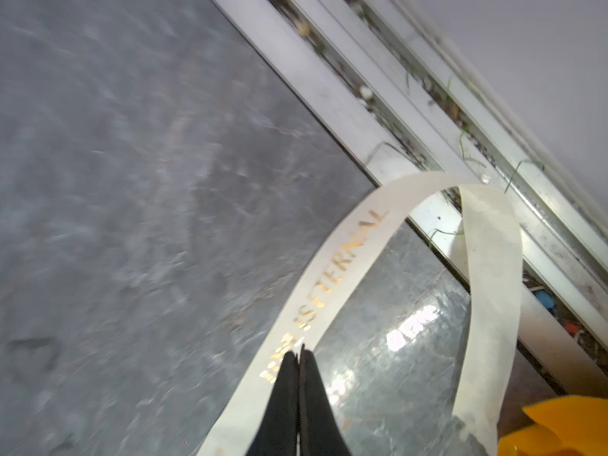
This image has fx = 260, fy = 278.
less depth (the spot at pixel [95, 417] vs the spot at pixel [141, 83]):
The spot at pixel [141, 83].
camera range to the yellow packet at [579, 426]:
110 mm.
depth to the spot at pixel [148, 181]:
142 mm.
